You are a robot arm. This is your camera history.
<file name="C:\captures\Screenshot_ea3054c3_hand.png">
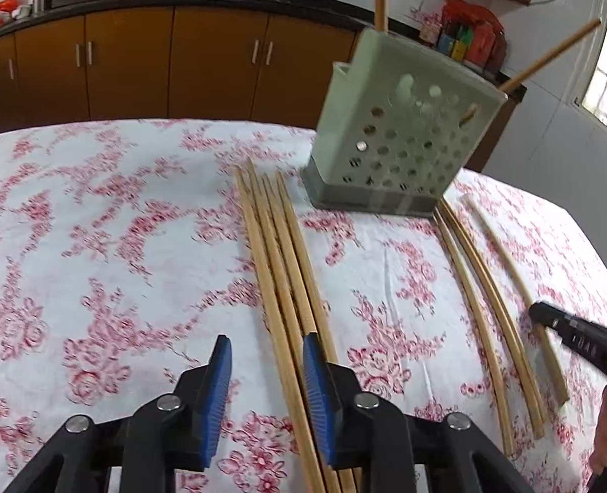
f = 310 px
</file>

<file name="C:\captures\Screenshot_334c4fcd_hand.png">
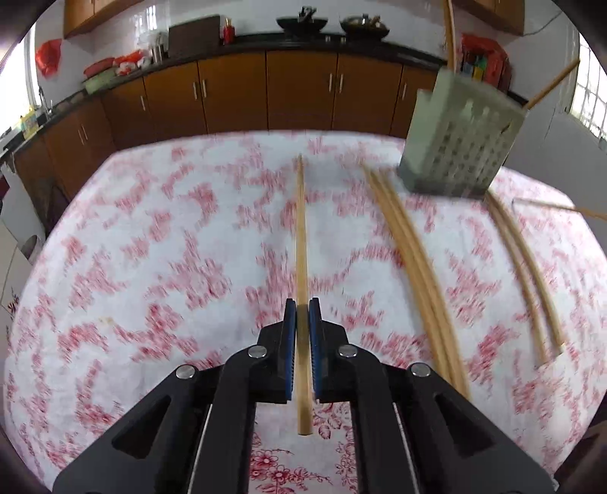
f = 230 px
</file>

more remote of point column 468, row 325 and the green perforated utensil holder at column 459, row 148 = green perforated utensil holder at column 459, row 148
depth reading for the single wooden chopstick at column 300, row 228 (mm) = 168
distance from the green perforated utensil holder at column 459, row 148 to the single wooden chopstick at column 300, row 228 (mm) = 184
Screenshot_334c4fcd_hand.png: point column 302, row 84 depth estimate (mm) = 1034
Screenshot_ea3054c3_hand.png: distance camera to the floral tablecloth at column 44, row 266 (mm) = 137
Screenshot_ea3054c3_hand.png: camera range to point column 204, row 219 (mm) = 200
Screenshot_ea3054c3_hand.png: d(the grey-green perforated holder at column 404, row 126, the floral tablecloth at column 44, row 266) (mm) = 253
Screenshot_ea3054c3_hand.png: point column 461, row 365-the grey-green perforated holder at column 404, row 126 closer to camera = point column 461, row 365
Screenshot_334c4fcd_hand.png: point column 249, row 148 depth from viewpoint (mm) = 271
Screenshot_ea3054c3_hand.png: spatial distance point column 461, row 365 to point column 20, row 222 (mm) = 320
